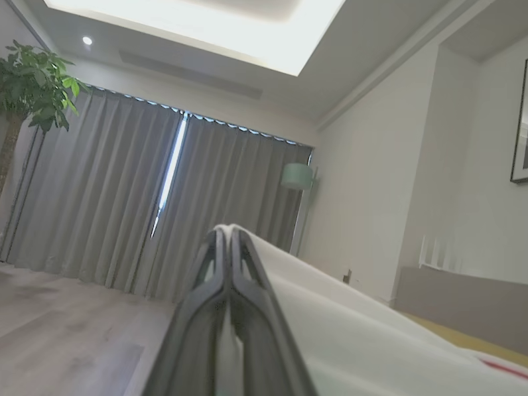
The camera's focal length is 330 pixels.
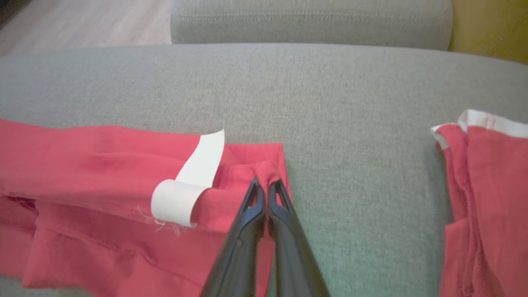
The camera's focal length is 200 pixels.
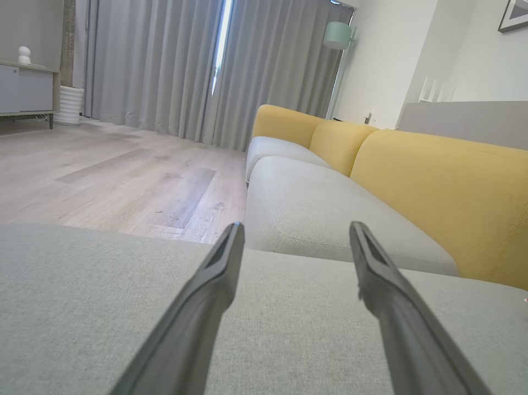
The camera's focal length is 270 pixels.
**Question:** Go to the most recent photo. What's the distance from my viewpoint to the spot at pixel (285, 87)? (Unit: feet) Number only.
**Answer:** 11.5

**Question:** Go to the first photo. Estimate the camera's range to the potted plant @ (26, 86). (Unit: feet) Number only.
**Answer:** 7.8

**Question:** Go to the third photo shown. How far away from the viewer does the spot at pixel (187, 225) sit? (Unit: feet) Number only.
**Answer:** 4.3

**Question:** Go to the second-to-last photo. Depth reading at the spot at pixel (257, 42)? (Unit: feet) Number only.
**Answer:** 1.2

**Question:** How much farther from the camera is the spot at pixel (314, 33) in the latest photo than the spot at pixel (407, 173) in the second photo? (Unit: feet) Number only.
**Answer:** 10.4

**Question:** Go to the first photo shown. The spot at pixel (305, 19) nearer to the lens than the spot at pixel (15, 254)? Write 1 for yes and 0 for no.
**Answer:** 1

